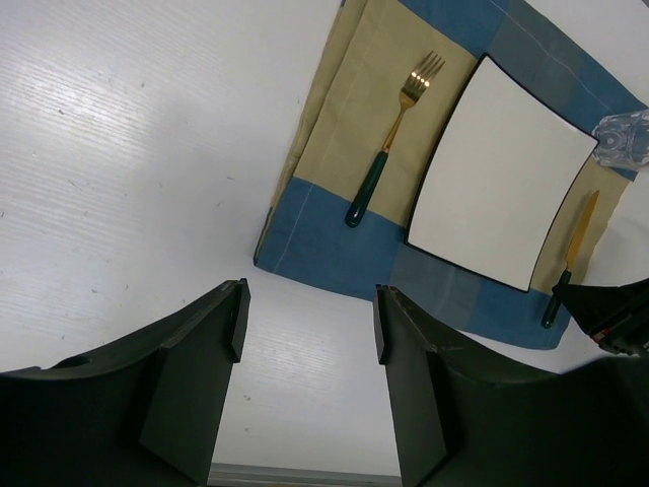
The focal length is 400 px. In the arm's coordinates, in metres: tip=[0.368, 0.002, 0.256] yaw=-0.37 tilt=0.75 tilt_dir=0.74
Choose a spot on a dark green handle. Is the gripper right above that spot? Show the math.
Dark green handle: pixel (359, 205)
Where the gripper would land: (218, 210)
Gap right in the picture ≈ 0.139 m
Gap up in the picture ≈ 0.000 m
Picture right, in the arm's axes = (cos(yaw), sin(yaw)) = (cos(-0.37), sin(-0.37)) = (0.932, -0.362)
Picture up, in the arm's axes = (-sin(yaw), cos(yaw)) = (0.362, 0.932)
Move = gap right · picture right + gap up · picture up = 0.139 · (0.932, -0.362) + 0.000 · (0.362, 0.932) = (0.130, -0.050) m
New position = tip + move = (0.368, 0.002) + (0.130, -0.050) = (0.498, -0.048) m
Length of the move = √(0.130² + (-0.050)²) = 0.139 m
Lined up (within 0.02 m)? 0.139 ≥ 0.02, so no
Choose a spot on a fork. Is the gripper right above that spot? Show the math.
Fork: pixel (429, 66)
Where the gripper would land: (218, 210)
Gap right in the picture ≈ 0.214 m
Gap up in the picture ≈ 0.140 m
Picture right, in the arm's axes = (cos(yaw), sin(yaw)) = (cos(-0.37), sin(-0.37)) = (0.932, -0.362)
Picture up, in the arm's axes = (-sin(yaw), cos(yaw)) = (0.362, 0.932)
Move = gap right · picture right + gap up · picture up = 0.214 · (0.932, -0.362) + 0.140 · (0.362, 0.932) = (0.250, 0.053) m
New position = tip + move = (0.368, 0.002) + (0.250, 0.053) = (0.618, 0.055) m
Length of the move = √(0.250² + 0.053²) = 0.256 m
Lined up (within 0.02 m)? 0.256 ≥ 0.02, so no
